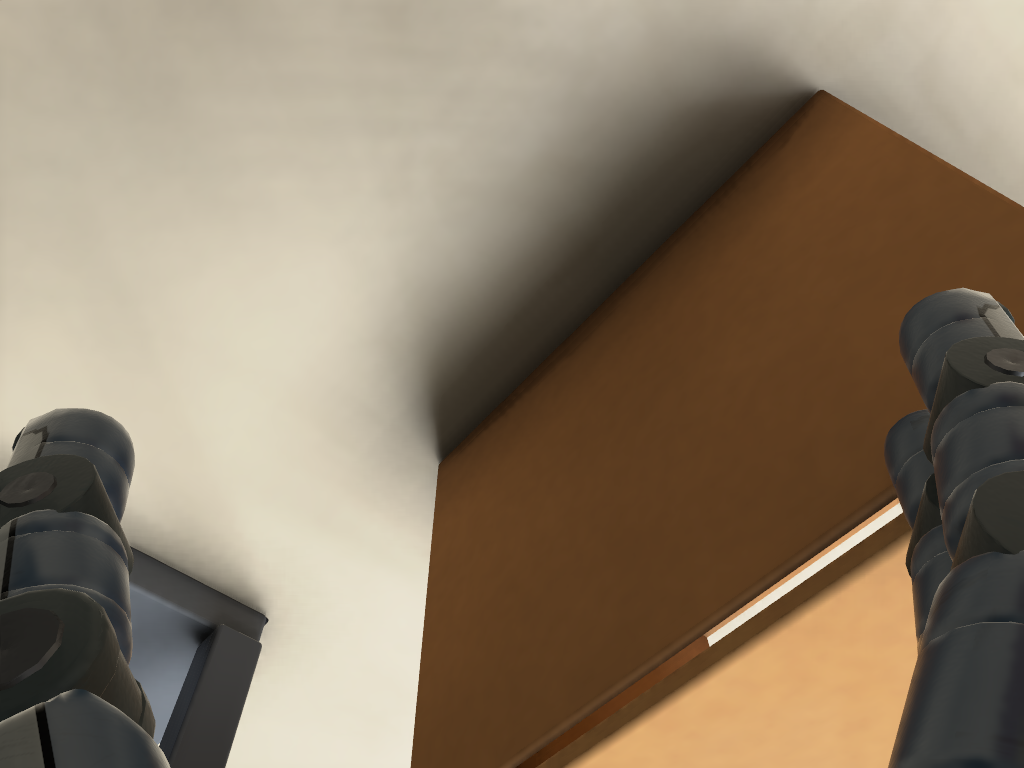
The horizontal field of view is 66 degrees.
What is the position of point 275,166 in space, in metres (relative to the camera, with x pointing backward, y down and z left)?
(-0.239, -0.066, 0.071)

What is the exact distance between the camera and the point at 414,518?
31.3cm

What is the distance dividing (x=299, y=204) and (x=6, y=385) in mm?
128

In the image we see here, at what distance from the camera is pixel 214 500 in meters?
0.306

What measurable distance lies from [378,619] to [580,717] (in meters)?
0.201

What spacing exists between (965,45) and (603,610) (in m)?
0.190

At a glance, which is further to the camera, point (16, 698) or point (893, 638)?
point (893, 638)

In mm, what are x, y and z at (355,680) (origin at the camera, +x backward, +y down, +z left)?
(-364, 136, 72)

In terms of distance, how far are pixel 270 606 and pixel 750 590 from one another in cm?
25.1

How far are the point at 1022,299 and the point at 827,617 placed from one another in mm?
62

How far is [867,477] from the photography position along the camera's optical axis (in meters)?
0.135

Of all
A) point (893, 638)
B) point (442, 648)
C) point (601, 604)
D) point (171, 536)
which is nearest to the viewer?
point (893, 638)

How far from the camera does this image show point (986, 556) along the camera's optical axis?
0.067 meters

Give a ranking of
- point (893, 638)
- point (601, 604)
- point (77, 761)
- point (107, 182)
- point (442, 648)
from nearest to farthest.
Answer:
1. point (77, 761)
2. point (893, 638)
3. point (601, 604)
4. point (442, 648)
5. point (107, 182)

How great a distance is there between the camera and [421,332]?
10.63 inches

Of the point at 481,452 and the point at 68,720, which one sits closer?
the point at 68,720

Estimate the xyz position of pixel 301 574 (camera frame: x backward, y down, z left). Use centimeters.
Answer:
(-32.8, 7.9, 8.7)

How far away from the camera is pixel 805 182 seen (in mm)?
206

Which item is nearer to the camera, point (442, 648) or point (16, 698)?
point (16, 698)

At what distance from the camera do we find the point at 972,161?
24.3cm

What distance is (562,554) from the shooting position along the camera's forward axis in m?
0.196

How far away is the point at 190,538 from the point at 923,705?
305 millimetres

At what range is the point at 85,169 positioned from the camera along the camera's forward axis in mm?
238
